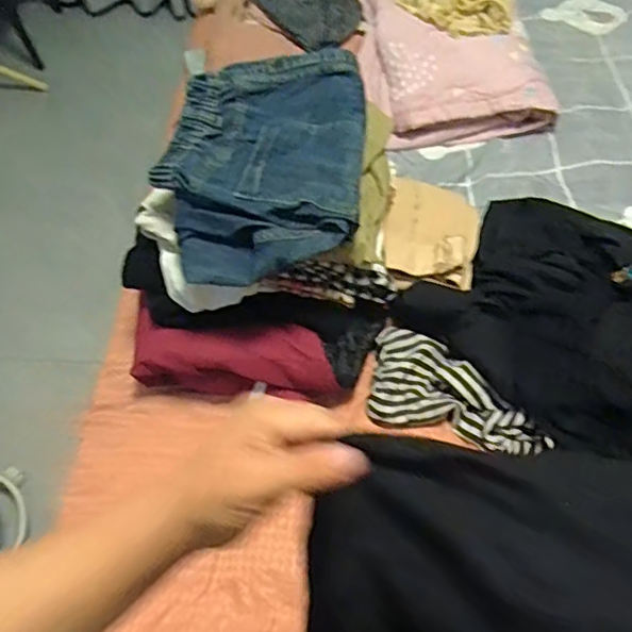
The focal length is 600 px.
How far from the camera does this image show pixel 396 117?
109.5cm

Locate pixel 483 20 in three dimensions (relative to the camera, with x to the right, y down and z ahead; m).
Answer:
(0.316, -0.557, 1.135)

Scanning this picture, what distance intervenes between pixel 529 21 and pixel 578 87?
9.48 inches

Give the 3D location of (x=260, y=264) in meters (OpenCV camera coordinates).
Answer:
(-0.067, -0.061, 0.717)

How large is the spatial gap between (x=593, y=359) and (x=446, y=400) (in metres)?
0.202

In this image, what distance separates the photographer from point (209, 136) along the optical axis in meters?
0.777

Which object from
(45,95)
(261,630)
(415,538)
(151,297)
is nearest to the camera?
(415,538)

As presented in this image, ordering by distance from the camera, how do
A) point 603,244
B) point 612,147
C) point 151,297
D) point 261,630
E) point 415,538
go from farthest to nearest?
point 612,147, point 603,244, point 151,297, point 261,630, point 415,538

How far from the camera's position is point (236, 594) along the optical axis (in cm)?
75.6

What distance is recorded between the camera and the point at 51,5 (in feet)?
7.538

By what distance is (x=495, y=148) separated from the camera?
1113 millimetres

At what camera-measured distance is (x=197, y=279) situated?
736 millimetres

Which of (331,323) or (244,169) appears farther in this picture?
(331,323)

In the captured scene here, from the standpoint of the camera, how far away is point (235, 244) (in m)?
0.719

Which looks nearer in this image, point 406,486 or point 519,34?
point 406,486

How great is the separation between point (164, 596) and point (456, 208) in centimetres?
70.7

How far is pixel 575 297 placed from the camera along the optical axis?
863 millimetres

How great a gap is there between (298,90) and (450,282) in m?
0.346

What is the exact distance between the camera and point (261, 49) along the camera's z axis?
1109 mm

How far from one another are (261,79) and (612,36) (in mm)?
916

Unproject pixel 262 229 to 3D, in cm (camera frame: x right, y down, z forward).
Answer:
(-6.3, -10.2, 71.1)

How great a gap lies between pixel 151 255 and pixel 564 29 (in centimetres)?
106.1

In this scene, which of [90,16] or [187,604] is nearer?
[187,604]
